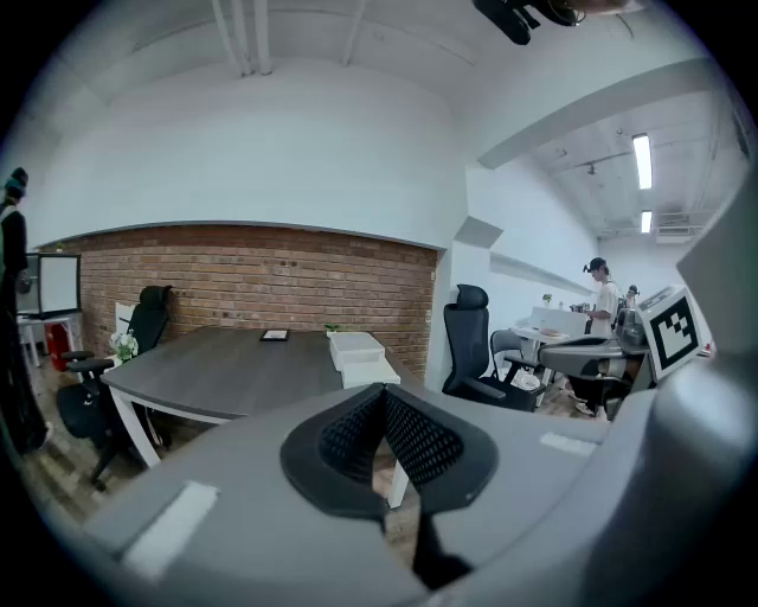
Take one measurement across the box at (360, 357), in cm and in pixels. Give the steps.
Real size ≈ 21.0 cm
Edge pixels: (333, 361), (385, 355)
Size in pixels = √((385 - 333)² + (361 - 355)²) = 52 px
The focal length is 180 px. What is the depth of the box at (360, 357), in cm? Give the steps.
Depth = focal length · real size / size in pixels = 180 · 21.0 / 52 = 72.7 cm
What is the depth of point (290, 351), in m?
0.794
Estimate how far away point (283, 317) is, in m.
1.083
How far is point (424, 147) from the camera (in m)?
1.104
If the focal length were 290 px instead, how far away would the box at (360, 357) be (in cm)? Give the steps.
Depth = focal length · real size / size in pixels = 290 · 21.0 / 52 = 117.1 cm
